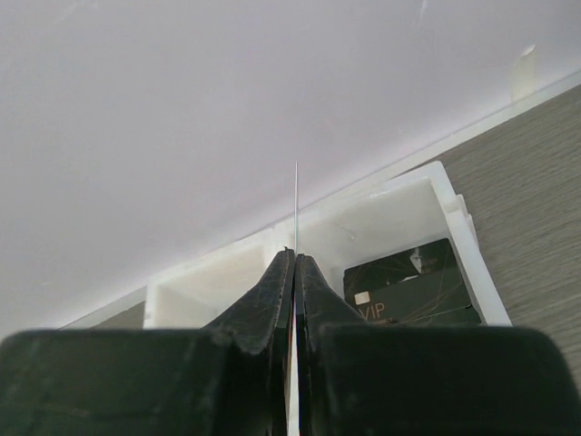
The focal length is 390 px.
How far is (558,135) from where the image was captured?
0.293 metres

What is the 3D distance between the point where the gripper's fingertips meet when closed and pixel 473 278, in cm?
10.7

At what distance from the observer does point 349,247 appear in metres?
0.302

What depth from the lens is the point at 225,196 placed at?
358mm

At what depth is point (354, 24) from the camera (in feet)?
0.826

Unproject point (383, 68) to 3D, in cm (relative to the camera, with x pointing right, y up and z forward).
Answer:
(6.7, 10.8, 28.2)

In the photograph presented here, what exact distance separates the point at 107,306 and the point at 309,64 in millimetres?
353

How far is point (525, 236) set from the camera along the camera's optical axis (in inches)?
10.64

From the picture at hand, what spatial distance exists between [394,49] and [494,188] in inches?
5.10

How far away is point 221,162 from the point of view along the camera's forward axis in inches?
12.76

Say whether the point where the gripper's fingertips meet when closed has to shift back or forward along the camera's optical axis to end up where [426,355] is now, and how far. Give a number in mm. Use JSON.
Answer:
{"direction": "back", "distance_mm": 117}

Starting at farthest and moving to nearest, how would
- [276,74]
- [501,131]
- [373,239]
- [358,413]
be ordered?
1. [501,131]
2. [373,239]
3. [276,74]
4. [358,413]

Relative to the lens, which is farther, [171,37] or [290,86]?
[290,86]

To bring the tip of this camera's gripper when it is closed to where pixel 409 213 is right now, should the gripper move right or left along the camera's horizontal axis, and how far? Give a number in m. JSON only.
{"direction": "right", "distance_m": 0.082}

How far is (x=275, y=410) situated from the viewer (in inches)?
2.46

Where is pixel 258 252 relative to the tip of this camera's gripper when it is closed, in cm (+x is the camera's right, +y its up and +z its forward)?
(-2.4, -0.7, 13.1)

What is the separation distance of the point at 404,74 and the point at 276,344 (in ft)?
0.884

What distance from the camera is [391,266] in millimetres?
300

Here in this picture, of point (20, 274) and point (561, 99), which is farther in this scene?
point (20, 274)

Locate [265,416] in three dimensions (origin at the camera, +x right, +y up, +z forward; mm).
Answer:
(-4, -31, 61)

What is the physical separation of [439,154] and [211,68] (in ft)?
0.651

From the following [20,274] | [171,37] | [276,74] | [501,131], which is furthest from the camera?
[20,274]

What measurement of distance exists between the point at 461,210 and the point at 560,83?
0.186 metres

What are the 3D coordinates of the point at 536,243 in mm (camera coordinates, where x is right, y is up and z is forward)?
(170, -18, 265)

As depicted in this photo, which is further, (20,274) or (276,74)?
(20,274)

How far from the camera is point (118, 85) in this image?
257 millimetres

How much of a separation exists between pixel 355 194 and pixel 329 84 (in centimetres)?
8.6
